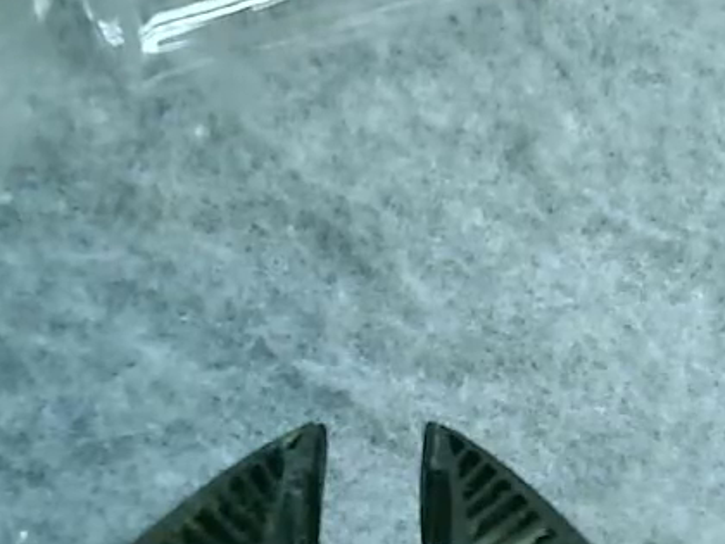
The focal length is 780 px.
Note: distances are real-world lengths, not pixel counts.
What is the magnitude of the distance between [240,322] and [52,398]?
0.033 metres

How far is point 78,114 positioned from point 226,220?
3.1cm

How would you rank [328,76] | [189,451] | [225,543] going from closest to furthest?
[225,543]
[189,451]
[328,76]

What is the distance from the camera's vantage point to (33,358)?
5.06 inches

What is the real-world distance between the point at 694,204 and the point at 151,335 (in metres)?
0.117

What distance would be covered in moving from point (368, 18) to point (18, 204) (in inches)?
2.92

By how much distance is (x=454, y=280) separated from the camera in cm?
15.0

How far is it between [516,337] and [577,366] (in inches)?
0.56

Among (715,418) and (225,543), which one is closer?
(225,543)

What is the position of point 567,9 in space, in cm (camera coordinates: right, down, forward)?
(4.4, -5.7, 16.9)

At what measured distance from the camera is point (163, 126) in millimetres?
142

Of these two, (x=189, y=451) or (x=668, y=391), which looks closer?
(x=189, y=451)

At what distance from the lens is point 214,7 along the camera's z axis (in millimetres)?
149

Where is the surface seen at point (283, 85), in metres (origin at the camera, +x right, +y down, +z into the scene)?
(-0.015, -0.035, 0.149)

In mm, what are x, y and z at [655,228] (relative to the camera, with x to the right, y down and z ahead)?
(62, -9, 164)

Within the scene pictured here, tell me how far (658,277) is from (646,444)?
0.035m

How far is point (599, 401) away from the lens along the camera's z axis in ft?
0.503

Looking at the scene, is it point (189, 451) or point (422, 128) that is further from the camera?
point (422, 128)

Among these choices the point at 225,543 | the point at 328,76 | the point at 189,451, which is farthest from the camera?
the point at 328,76

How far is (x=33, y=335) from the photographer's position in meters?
0.129

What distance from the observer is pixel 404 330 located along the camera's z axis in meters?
0.146

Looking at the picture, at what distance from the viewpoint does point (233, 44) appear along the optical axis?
148 mm

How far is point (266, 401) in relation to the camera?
13.7 cm
